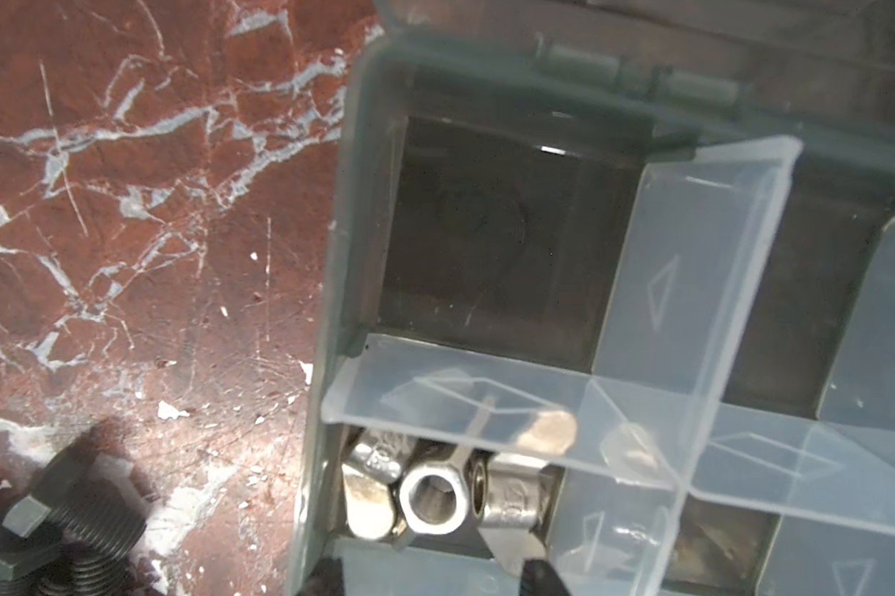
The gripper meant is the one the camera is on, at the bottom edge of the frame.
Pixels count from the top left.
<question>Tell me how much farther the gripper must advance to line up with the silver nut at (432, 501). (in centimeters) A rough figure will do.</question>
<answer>The forward distance from the fingertips along the gripper's axis to the silver nut at (432, 501) is 4 centimeters.</answer>
